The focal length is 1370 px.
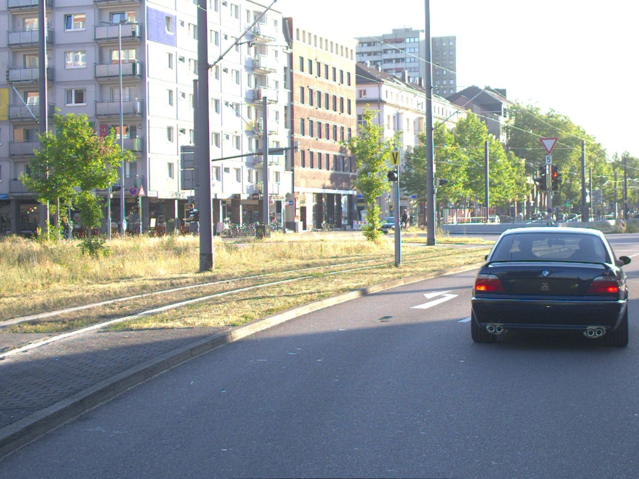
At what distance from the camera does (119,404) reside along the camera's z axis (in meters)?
11.0

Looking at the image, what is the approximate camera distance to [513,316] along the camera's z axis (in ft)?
49.0

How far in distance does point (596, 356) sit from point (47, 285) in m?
15.8

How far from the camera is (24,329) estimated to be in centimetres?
1845

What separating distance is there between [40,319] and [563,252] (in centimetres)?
885

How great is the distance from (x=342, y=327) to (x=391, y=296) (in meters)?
6.59

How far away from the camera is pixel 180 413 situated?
1072 centimetres

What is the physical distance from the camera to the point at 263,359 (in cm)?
1475

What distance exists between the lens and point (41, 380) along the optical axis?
1237 cm

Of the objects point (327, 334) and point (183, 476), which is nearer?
point (183, 476)

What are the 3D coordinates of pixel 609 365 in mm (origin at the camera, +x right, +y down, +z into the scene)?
(3078, 1330, 14483)

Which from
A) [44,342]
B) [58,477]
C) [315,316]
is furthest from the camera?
[315,316]

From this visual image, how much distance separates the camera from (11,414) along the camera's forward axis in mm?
10032

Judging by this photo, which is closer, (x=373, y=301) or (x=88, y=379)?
(x=88, y=379)

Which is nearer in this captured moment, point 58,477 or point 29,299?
point 58,477

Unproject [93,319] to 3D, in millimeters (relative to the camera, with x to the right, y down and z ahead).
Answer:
(-3326, 1169, 20144)

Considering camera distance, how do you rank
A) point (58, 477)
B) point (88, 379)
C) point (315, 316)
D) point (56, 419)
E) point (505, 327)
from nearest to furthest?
point (58, 477) < point (56, 419) < point (88, 379) < point (505, 327) < point (315, 316)

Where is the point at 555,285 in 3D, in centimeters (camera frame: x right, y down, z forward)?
(256, 50, 1484)

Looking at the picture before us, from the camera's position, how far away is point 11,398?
1099 cm

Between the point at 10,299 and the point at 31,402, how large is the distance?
1535 centimetres

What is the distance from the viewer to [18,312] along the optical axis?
21467mm

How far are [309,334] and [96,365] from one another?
494 centimetres

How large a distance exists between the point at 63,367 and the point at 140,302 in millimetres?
10743
